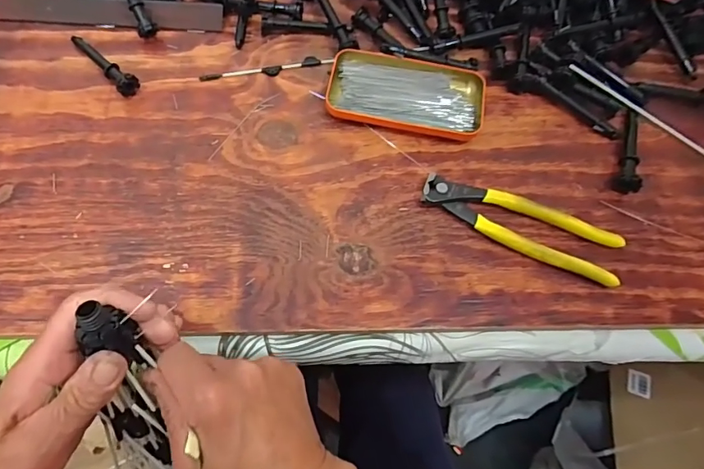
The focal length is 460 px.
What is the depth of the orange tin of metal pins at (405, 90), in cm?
43.6
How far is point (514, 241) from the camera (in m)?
0.372
